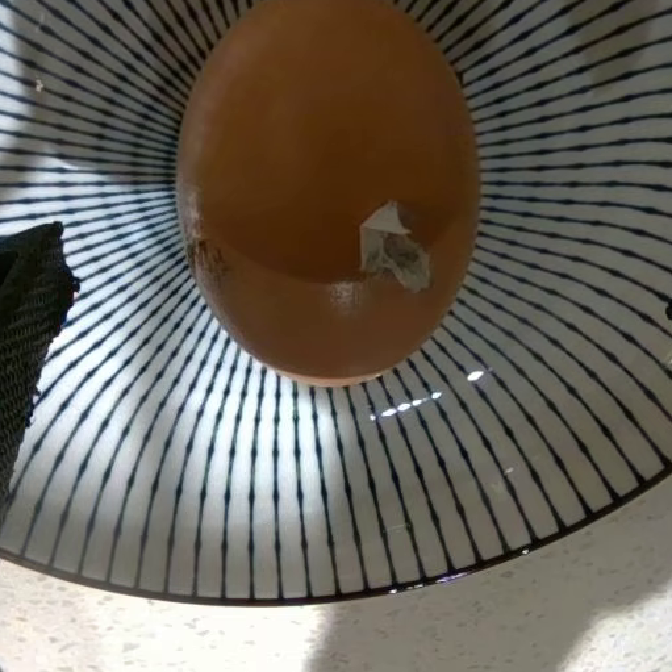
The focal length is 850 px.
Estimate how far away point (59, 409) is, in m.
0.18
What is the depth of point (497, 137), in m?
0.15
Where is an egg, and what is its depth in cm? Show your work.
Location: (328, 182)
Edge pixels: (176, 184), (479, 184)
Apparent size = 479 - 176 = 303 px
Physical size ≈ 4.1 cm
Depth = focal length * physical size / apparent size = 850 * 4.1 / 303 = 11.5 cm
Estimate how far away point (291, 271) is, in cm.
11.1
